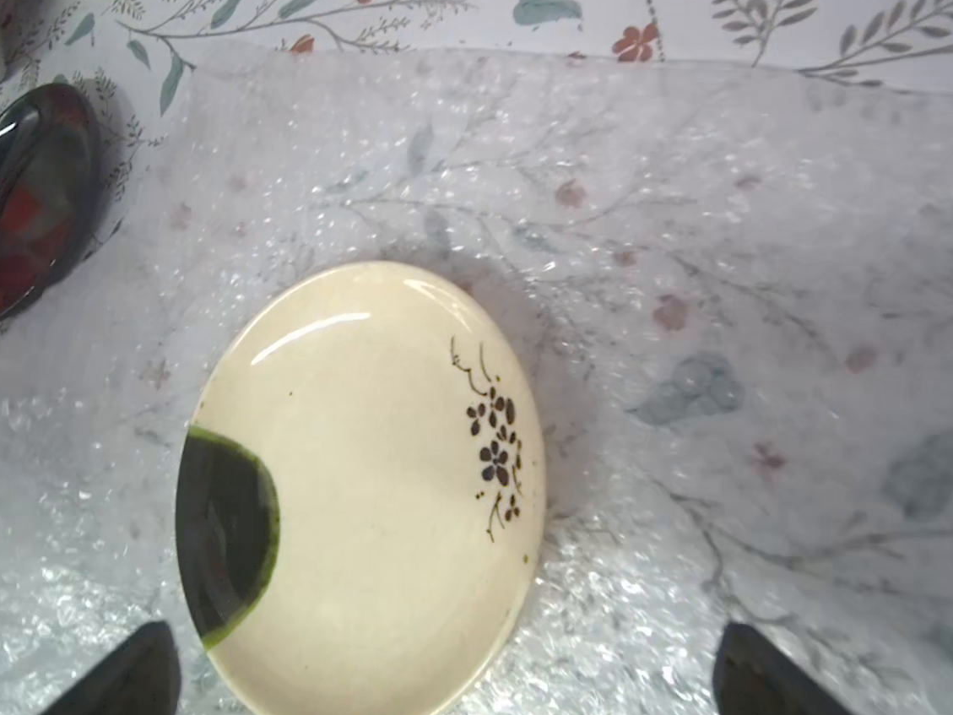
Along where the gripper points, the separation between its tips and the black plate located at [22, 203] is 29cm.
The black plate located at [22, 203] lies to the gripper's left.
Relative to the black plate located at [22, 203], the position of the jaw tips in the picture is lower.
